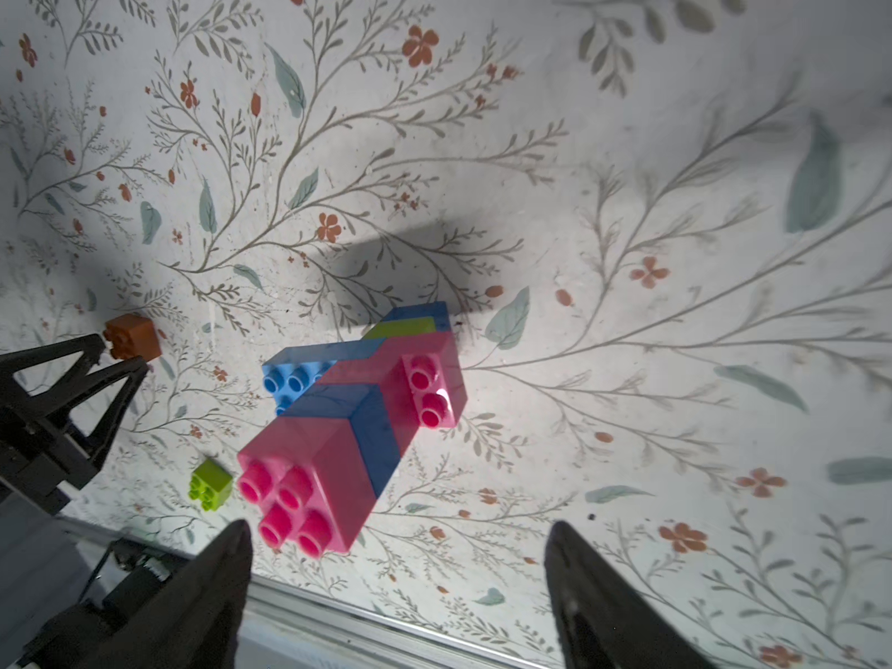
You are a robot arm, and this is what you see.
1. When the orange brick located at (130, 333) is moved to the lime green brick located at (416, 326), does it go right or left in the photo? Return JSON.
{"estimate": "right"}
2. What vertical direction in the picture is the orange brick located at (130, 333) from the lime-green brick located at (212, 481), up or down? Return JSON.
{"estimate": "up"}
3. Is the lime-green brick located at (212, 481) positioned on the right or on the left of the lime green brick located at (416, 326), as seen in the image? Return JSON.
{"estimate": "left"}
4. in this photo, which way does the orange brick located at (130, 333) have to slide to end up at the pink lego brick located at (304, 479): right or left? Return JSON.
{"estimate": "right"}
5. Can you confirm whether the lime-green brick located at (212, 481) is narrower than 8.9 centimeters? Return JSON.
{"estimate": true}
6. Seen from the camera, does the pink lego brick located at (304, 479) have to move closer or farther to get over to the orange brick located at (130, 333)? Return JSON.
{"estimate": "farther"}
7. Is the pink lego brick located at (304, 479) wider than 2 centimeters across? Return JSON.
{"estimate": true}
8. Judging by the image, which way, down or up, should the lime-green brick located at (212, 481) go to reach the lime green brick located at (416, 326)? Return JSON.
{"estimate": "up"}
